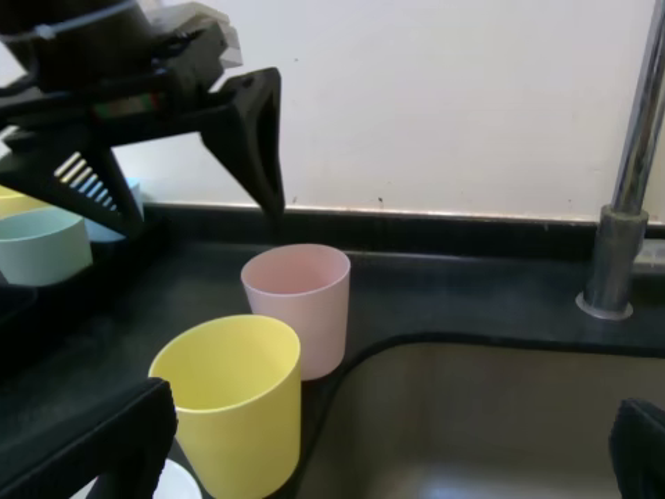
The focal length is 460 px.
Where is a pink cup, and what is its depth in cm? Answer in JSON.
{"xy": [299, 308], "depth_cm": 30.0}
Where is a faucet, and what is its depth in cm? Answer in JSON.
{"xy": [637, 154], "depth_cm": 35.1}
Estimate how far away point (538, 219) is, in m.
0.476
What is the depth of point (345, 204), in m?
0.511
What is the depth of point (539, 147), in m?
0.454
